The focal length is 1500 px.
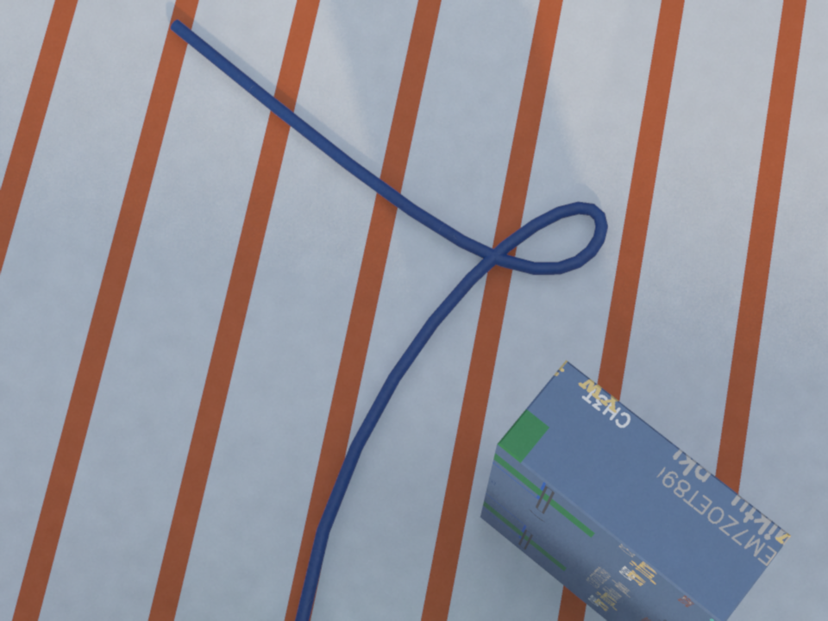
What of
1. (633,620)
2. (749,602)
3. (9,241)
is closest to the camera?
(633,620)

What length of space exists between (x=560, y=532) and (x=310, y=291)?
0.202 m

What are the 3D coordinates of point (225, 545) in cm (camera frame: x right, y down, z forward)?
(-8.5, 10.7, 68.2)

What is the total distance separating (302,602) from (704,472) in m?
0.230

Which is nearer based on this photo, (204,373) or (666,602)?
(666,602)

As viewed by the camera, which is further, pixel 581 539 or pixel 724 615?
pixel 581 539

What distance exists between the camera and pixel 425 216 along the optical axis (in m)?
0.718

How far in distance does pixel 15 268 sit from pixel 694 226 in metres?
0.326

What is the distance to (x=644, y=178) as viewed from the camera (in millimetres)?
729

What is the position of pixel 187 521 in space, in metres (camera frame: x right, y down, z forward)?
(-0.103, 0.096, 0.686)

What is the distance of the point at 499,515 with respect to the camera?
63.9 cm

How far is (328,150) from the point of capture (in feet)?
2.390

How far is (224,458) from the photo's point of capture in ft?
2.275

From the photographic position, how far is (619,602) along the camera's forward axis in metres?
0.605

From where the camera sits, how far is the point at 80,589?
67.8 cm

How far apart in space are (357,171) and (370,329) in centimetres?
7.8

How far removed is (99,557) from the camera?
0.681 m
